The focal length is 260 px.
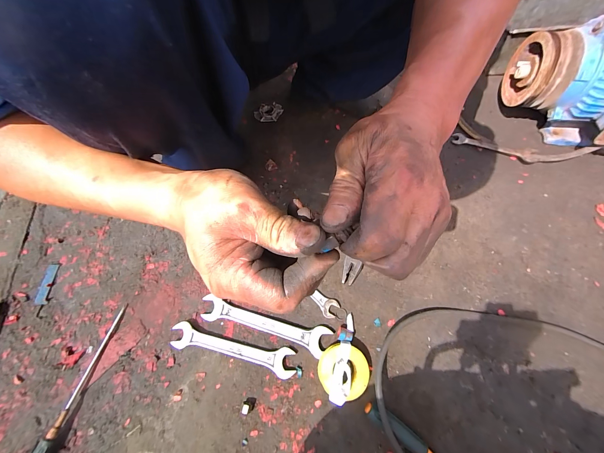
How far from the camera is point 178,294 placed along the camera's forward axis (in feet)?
1.45

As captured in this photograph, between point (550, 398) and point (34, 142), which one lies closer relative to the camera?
point (34, 142)

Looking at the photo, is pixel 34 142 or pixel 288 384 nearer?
pixel 34 142

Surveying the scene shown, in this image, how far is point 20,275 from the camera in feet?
1.48

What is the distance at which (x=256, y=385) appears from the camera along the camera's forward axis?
0.39m

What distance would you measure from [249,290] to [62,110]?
12.6 cm

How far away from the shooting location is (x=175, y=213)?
0.17 metres

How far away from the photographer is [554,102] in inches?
18.36

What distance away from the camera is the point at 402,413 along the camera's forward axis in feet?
1.21

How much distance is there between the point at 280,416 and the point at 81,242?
1.534 ft

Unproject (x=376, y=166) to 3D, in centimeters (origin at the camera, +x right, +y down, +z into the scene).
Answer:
(4.2, -3.4, 14.5)

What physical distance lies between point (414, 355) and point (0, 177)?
52.0 centimetres

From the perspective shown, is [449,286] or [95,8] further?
[449,286]

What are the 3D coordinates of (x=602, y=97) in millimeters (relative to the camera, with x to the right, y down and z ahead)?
(500, -215, 428)

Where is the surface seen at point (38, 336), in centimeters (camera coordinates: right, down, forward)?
(-43.3, 18.1, 42.3)

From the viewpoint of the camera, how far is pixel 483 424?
14.27 inches

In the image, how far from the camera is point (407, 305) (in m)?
0.42

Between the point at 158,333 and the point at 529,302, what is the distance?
0.60 meters

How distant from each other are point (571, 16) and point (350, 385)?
91.7 cm

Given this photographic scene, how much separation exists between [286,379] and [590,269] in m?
0.53

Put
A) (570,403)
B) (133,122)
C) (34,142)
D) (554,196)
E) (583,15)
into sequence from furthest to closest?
(583,15)
(554,196)
(570,403)
(34,142)
(133,122)

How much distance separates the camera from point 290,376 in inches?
15.15

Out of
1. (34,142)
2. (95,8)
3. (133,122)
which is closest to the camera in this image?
(95,8)
